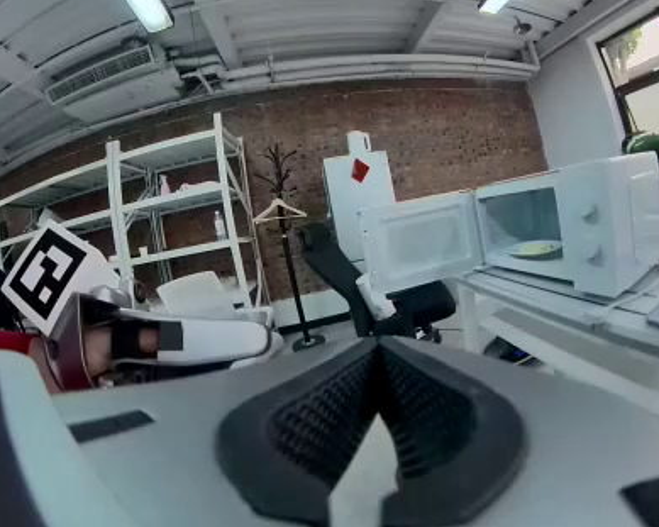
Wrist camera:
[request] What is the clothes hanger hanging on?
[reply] The hanger is on the black coat stand in front of the brick wall.
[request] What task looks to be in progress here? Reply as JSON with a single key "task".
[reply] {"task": "using a microwave, either putting a plate in or taking it out"}
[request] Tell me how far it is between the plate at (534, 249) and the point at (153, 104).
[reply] 3.13 m
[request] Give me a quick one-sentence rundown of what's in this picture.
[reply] A wide-angle view over a dark gripper shows a workshop-like room with a brick wall, white shelves, a coat stand, an office chair and an open white microwave on a table.
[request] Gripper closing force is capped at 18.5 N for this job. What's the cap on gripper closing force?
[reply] The gripper closing force is capped at 18.5 N.
